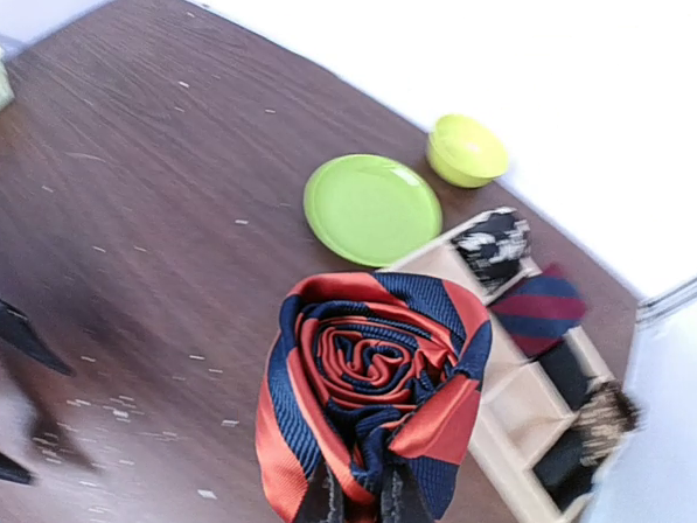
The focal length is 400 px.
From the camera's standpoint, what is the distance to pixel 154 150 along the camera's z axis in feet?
1.417

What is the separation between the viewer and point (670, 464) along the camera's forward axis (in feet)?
1.083

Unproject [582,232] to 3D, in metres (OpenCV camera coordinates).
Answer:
(0.353, -0.043, 0.528)

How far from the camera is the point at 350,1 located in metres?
0.483

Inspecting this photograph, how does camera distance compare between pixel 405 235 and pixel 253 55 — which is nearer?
pixel 405 235

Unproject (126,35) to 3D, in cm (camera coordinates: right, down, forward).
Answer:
(-38.0, -38.1, 52.4)

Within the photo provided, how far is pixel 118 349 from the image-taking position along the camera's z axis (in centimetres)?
32.4

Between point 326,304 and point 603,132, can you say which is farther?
point 603,132

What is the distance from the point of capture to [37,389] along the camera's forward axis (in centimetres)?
28.5

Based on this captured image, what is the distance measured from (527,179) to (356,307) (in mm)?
507

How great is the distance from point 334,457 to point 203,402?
0.940ft

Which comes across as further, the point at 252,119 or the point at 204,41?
the point at 204,41

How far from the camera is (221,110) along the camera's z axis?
1.583ft

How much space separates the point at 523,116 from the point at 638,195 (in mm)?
196

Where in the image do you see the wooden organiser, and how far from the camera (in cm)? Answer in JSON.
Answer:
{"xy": [521, 427], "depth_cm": 35.4}

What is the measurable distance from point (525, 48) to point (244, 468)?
54.7cm

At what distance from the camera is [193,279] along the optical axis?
373 mm

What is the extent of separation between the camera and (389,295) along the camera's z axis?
0.386 ft

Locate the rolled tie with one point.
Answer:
(369, 382)
